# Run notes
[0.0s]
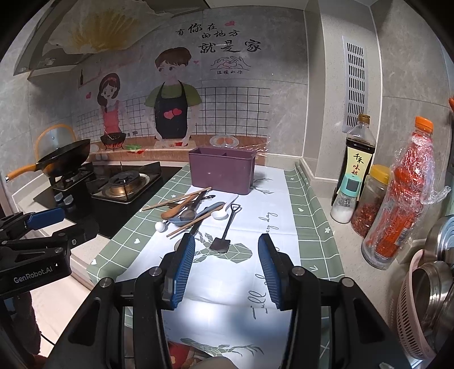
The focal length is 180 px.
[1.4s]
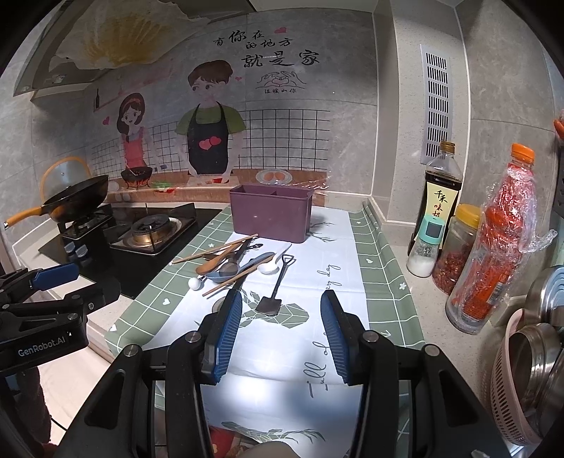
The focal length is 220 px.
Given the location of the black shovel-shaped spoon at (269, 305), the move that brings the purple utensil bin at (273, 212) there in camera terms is 0.1cm to the left, 16.1cm down and 14.8cm back.
